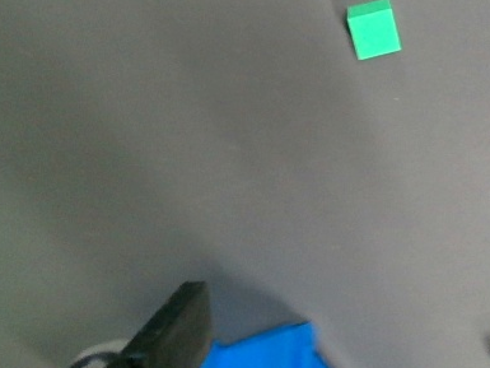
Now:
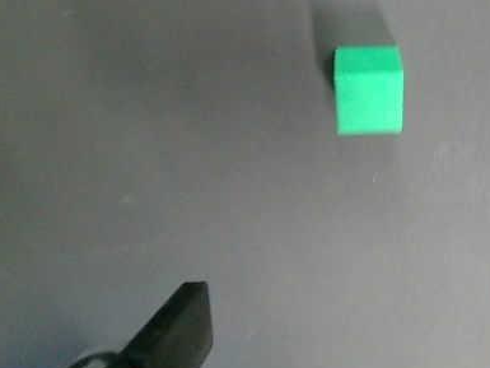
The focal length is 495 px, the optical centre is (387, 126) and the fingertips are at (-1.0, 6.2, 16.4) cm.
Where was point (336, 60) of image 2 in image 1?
[348, 12]
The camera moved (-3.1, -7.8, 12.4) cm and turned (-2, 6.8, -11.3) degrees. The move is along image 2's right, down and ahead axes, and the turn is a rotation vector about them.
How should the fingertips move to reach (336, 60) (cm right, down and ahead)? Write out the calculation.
In image 1: (348, 12)
Lens distortion: small
Corrected for the turn = (348, 12) rotated by (2, -6.8, 11.3) degrees = (313, -19)
Parallax in y = -19 - 60 = -79 px
Pixels from centre = -19 - 126 = -145 px
Depth = (focal length · move down - pixels from centre · move ahead) / parallax = (495 · (-7.8) - (-145) · 12.4) / (-79) = (-3861 - (-1798)) / (-79) = -2063 / (-79) = 26.1 cm
Right of the camera = (x - centre x) · depth / focal length = (336 - 387) · 26.1 / 495 = -2.7 cm
Down from the camera = (y - centre y) · depth / focal length = (60 - 126) · 26.1 / 495 = -3.5 cm
Offset = (right, down, depth) - fingertips = (-2.7, -3.5, 26.1) - (-1.0, 6.2, 16.4) = (-1.7, -9.7, 9.7) cm
Is that point where the fingertips would close? no
